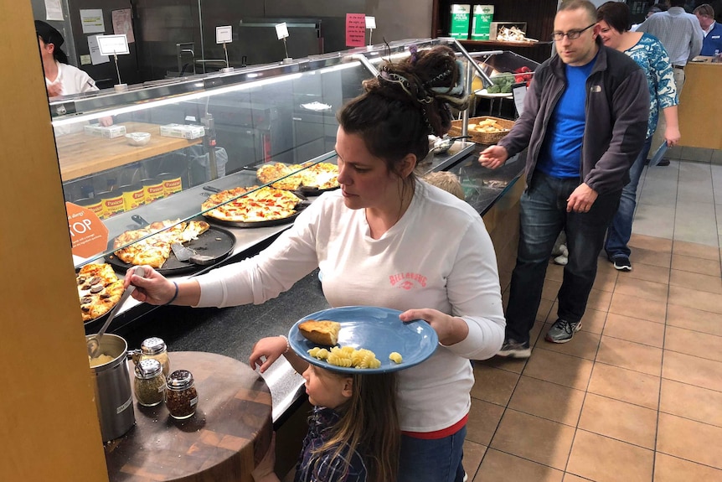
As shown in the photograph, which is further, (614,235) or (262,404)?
(614,235)

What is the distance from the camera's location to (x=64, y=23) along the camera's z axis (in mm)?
5699

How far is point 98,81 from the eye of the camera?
20.5ft

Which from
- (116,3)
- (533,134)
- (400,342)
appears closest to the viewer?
(400,342)

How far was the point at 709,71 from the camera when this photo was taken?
25.6ft

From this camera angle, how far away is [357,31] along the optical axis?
3.70 m

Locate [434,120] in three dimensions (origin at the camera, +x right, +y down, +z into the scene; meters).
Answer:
(0.19, -0.31, 1.50)

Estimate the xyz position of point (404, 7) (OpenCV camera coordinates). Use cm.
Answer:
(48, -260, 653)

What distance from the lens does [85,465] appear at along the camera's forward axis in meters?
1.10

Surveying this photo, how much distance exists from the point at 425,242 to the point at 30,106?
0.94 m

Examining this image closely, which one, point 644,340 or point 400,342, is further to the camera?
point 644,340

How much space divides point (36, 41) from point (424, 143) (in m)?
0.93

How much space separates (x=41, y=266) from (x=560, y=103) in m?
2.80

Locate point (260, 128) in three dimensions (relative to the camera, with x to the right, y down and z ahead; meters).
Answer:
(-0.45, -0.50, 2.63)

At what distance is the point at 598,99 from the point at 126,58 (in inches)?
223

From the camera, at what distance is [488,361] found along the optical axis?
3512 millimetres

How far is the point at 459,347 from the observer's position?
56.3 inches

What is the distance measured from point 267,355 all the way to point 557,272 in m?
3.67

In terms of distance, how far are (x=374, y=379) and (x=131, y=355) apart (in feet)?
2.21

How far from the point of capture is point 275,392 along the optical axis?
177 centimetres

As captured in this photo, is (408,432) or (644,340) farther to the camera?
(644,340)

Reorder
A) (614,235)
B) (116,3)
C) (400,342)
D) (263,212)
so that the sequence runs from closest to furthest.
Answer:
(400,342)
(263,212)
(614,235)
(116,3)

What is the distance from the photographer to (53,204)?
921 millimetres
